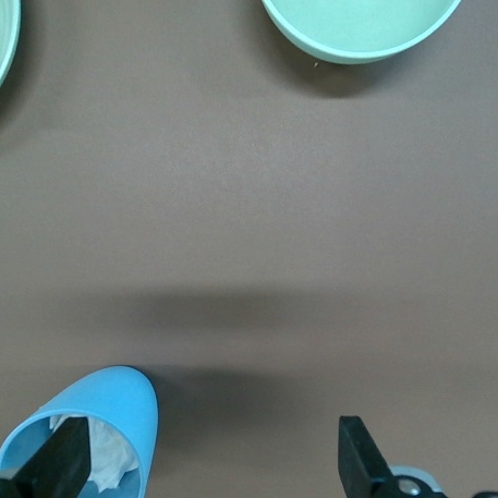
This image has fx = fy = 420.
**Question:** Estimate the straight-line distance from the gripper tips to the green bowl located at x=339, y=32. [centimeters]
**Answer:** 26.2 cm

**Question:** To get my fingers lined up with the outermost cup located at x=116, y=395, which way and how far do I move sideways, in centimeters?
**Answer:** Left 6.8 cm

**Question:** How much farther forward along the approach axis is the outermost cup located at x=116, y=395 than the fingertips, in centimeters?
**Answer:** 9.4 cm

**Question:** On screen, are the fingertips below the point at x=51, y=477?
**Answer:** No

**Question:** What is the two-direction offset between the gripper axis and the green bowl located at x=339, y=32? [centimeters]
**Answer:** Right 7.6 cm / up 20.9 cm

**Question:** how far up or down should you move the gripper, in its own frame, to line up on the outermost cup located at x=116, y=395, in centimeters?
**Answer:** Down 2.6 cm

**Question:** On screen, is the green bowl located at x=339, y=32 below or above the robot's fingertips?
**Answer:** Above

